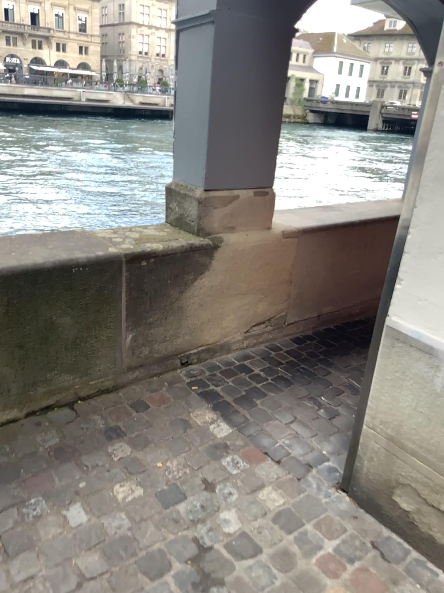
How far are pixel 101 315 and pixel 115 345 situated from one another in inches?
7.0

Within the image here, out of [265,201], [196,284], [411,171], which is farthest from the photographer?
[265,201]

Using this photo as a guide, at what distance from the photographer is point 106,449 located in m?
1.94

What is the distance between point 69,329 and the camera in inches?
82.4

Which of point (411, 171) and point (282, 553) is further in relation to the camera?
point (282, 553)

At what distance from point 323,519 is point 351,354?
1.27m

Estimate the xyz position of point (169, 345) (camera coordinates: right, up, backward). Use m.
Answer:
(-0.27, -0.28, -2.48)

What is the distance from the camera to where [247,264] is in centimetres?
261

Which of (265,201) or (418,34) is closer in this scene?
(265,201)

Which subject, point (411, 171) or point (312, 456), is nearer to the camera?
point (411, 171)

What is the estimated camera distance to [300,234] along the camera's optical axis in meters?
2.79

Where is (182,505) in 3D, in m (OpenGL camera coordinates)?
(-0.13, -0.75, -1.71)

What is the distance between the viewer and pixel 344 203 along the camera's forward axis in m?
3.36

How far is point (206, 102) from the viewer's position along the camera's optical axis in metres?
2.28

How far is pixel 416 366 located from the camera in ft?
4.79

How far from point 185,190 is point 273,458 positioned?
1329mm

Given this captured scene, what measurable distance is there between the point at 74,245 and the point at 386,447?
148 cm

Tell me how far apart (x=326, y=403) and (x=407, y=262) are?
1066 millimetres

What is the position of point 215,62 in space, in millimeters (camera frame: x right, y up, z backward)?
(-27, 1022, -2199)

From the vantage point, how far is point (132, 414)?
2.15 m

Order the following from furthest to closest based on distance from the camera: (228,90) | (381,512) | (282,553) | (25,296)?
(228,90)
(25,296)
(381,512)
(282,553)

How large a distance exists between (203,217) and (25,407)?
119cm

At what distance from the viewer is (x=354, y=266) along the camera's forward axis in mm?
3191
